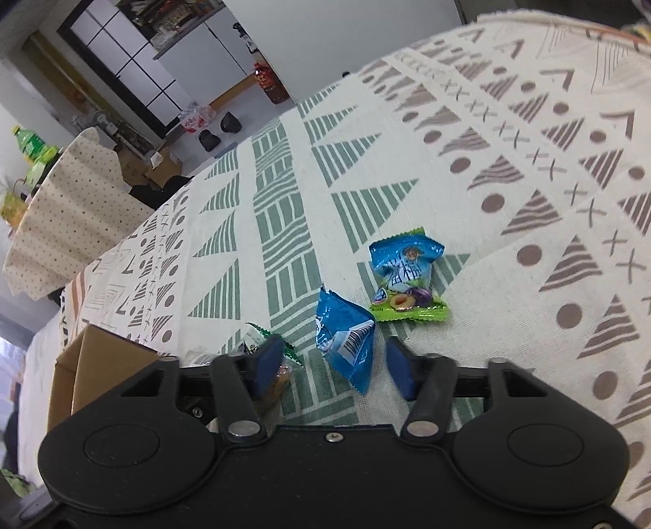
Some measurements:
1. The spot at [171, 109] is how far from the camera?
254.0cm
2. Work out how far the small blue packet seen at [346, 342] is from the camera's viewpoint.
15.1cm
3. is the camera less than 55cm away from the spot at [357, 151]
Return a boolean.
true
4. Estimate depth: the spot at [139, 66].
202.4cm
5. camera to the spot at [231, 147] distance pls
158.9cm
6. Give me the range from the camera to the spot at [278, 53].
108.3cm
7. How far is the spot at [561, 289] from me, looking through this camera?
14.1cm
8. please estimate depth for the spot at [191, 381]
8.2cm
